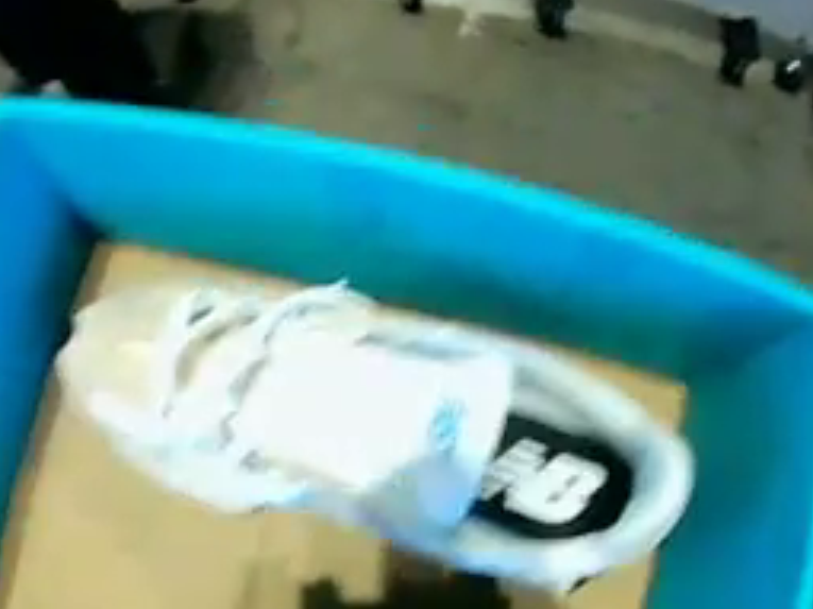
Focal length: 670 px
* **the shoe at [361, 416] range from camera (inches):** 9.7
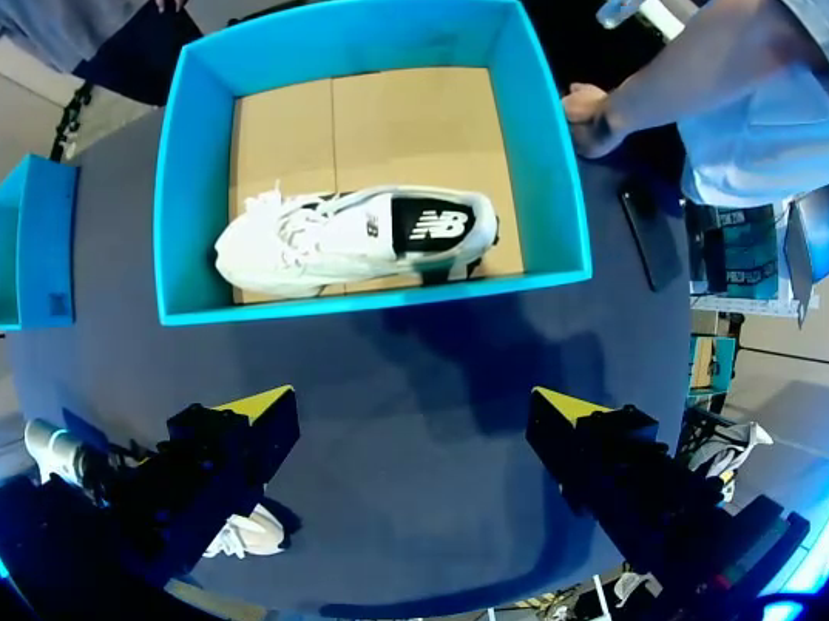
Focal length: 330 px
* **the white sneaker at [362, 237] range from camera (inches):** 10.2
